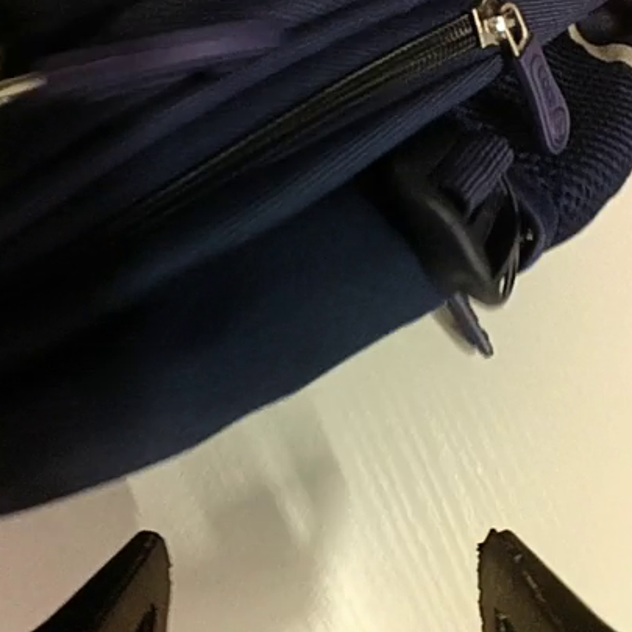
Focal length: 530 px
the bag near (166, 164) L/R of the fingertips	Left.
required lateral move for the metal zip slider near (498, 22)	Right.
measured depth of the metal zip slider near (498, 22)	112 mm.
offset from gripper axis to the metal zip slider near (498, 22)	Right by 39 mm, up by 96 mm.
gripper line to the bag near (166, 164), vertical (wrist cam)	Up by 65 mm.
